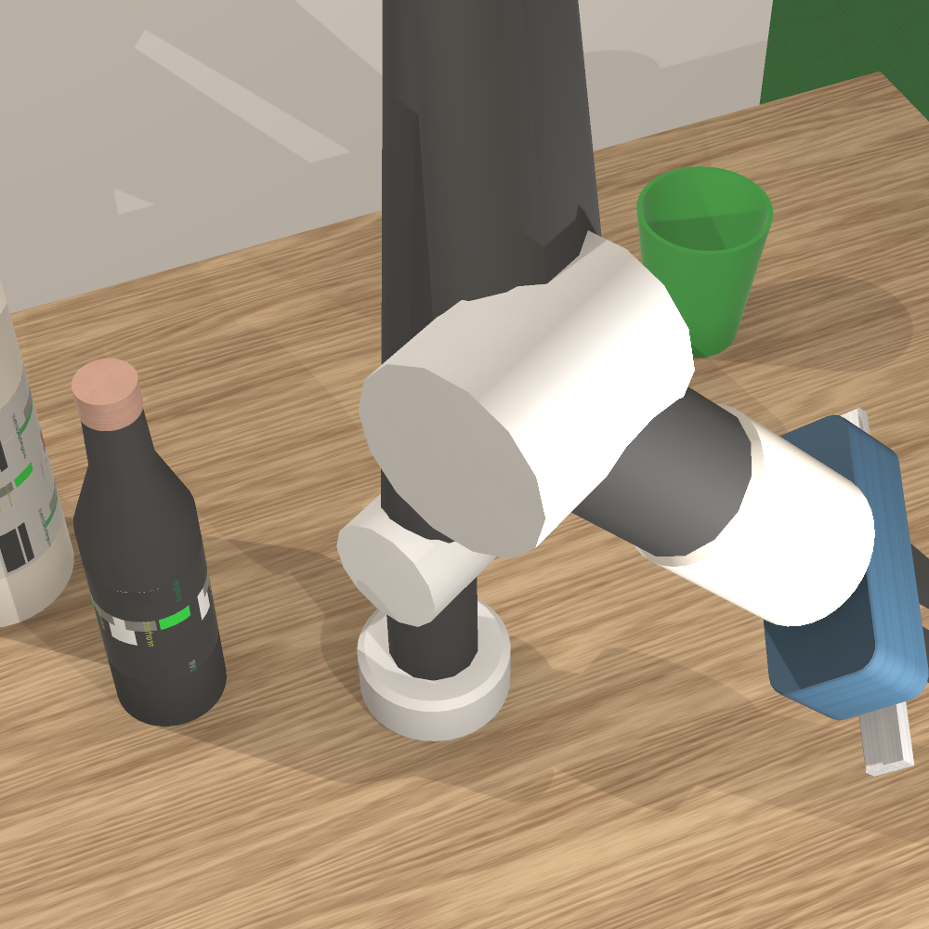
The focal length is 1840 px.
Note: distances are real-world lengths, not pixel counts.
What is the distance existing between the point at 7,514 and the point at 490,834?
0.304 meters

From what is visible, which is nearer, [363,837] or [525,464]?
[525,464]

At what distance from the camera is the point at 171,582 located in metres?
0.901

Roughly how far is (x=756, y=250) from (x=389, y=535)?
1.164ft

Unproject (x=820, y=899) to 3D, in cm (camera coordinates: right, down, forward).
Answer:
(17.6, 21.5, 90.8)

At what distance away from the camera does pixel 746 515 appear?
1.710 feet

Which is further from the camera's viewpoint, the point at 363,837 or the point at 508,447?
the point at 363,837

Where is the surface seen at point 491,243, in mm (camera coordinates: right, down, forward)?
(7, -58, 481)

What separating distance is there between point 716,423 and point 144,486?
16.33 inches

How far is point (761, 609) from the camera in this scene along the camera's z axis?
22.04 inches

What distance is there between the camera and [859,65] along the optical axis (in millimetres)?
2685

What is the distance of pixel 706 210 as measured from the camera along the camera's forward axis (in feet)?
3.798

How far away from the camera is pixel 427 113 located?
504 millimetres

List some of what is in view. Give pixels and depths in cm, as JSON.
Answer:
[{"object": "cup", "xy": [704, 224], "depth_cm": 116.4}]

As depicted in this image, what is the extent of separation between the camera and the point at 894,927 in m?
0.897

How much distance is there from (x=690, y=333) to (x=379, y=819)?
1.253 feet

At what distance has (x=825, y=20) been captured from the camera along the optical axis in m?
2.762

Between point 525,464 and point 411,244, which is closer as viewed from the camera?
point 525,464
